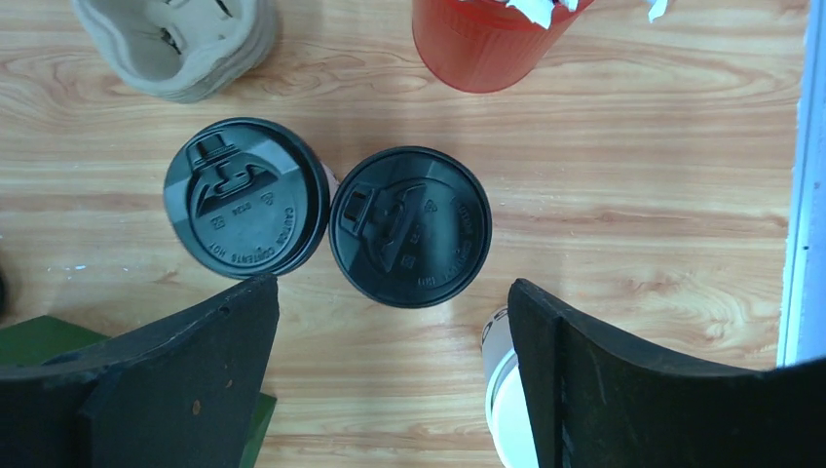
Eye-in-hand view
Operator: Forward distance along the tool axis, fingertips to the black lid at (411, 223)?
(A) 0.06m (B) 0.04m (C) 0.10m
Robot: A
